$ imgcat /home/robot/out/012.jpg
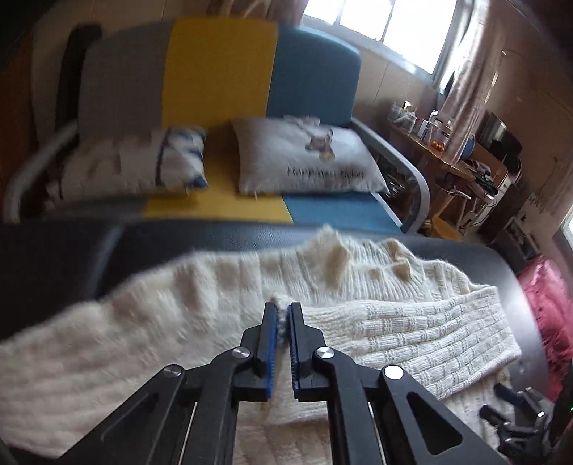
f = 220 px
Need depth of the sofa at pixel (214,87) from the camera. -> about 0.625 metres
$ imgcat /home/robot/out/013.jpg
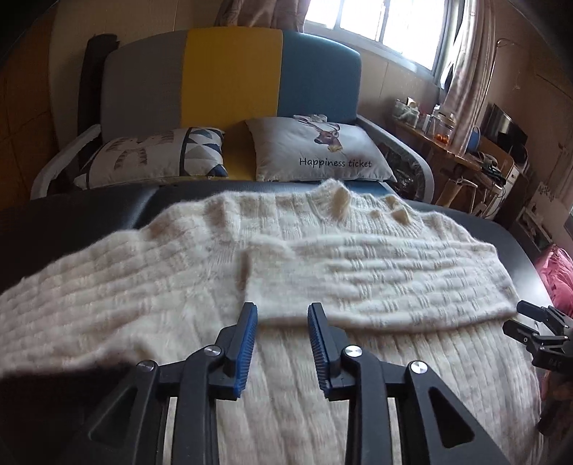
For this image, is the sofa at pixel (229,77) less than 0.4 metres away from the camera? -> no
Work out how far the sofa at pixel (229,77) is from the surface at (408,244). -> about 0.836 metres
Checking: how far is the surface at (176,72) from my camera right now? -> about 0.603 metres
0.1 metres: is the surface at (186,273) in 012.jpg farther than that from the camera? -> yes
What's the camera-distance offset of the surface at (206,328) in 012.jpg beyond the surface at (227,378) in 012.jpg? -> about 0.087 metres
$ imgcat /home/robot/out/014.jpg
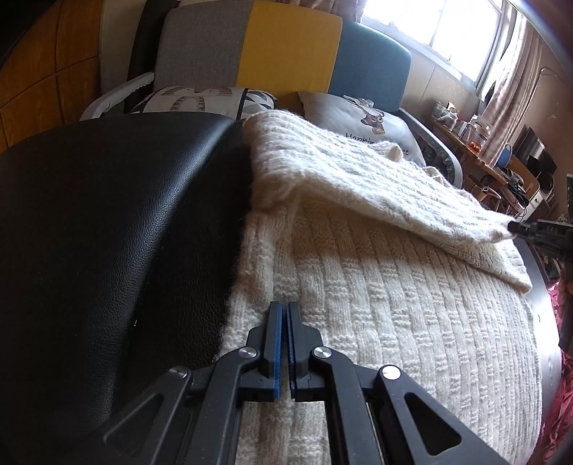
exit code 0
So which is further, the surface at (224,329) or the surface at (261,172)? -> the surface at (261,172)
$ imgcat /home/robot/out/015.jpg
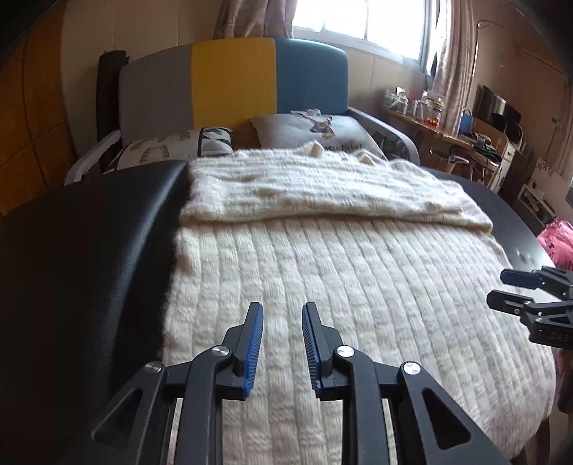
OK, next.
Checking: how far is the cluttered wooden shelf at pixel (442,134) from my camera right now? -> about 0.910 metres
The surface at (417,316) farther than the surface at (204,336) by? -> about 0.023 metres
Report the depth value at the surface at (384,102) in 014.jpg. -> about 0.843 metres
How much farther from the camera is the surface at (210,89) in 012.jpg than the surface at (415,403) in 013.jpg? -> 0.579 metres
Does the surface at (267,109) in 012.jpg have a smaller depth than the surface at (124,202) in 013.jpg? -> no
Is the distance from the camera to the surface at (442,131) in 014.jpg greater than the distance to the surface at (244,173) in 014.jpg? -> yes
